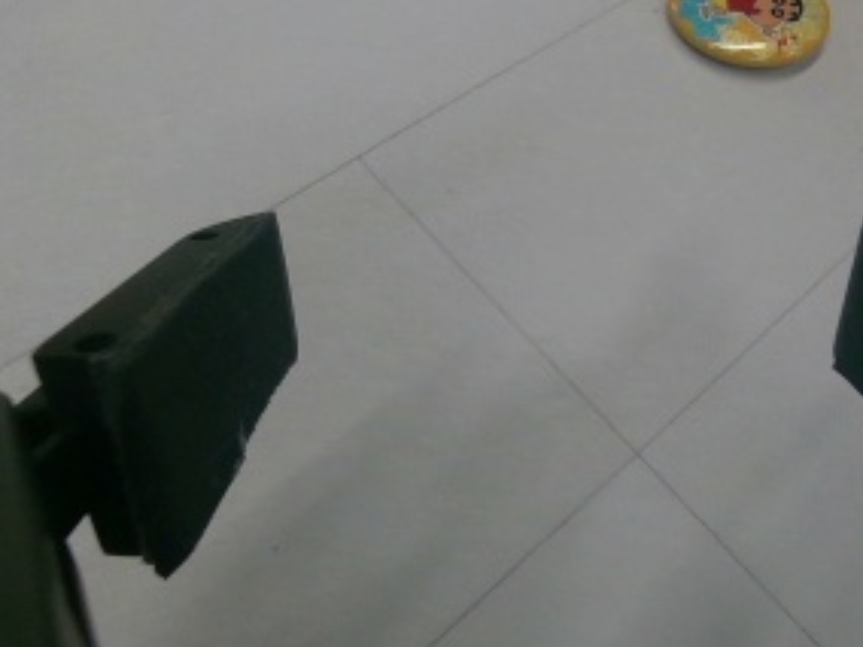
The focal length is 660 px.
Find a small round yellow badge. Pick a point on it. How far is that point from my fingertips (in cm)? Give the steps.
Where the fingertips would meet: pixel (551, 281), depth: about 10.8 cm
Small round yellow badge: pixel (749, 7), depth: about 17.7 cm
Ahead = object depth - fingertip depth = 17.7 - 10.8 = 6.9 cm
Right of the fingertips: about 5.6 cm
Down from the fingertips: about -7.7 cm
Total distance = sqrt(ahead^2 + right^2 + down^2) = sqrt(6.9^2 + 5.6^2 + (-7.7)^2) = 11.8 cm
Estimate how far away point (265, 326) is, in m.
0.088
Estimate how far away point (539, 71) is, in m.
0.171
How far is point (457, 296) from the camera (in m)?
0.140
